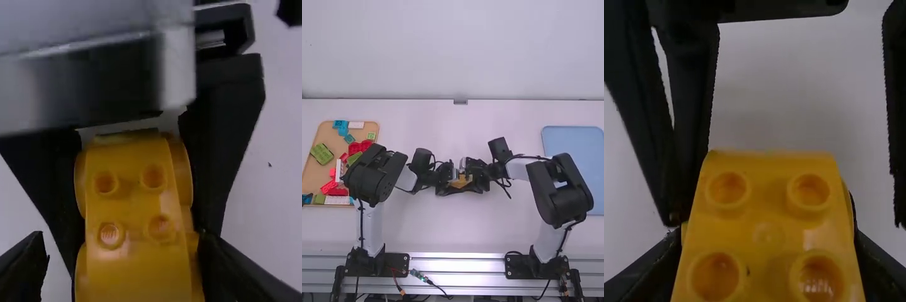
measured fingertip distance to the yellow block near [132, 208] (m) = 0.018
